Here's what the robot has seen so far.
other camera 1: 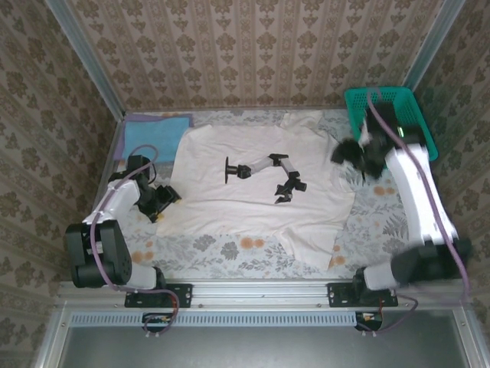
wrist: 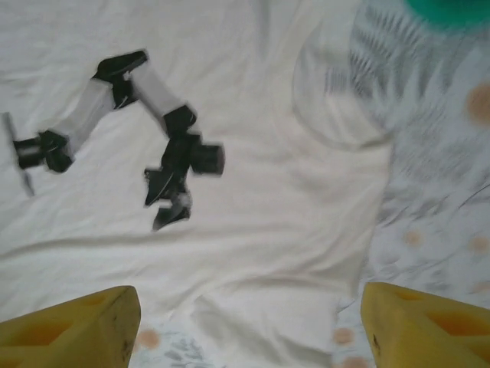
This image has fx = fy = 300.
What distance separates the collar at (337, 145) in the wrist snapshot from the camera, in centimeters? 30.1
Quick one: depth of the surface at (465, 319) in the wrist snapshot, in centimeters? 7.0
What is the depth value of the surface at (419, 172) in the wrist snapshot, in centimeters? 28.6
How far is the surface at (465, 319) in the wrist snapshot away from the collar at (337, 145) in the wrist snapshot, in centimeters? 24.5
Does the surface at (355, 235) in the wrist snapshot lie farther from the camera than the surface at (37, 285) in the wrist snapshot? no
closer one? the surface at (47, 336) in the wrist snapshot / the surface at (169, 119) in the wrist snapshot surface at (47, 336) in the wrist snapshot
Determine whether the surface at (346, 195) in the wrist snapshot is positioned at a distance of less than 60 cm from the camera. yes
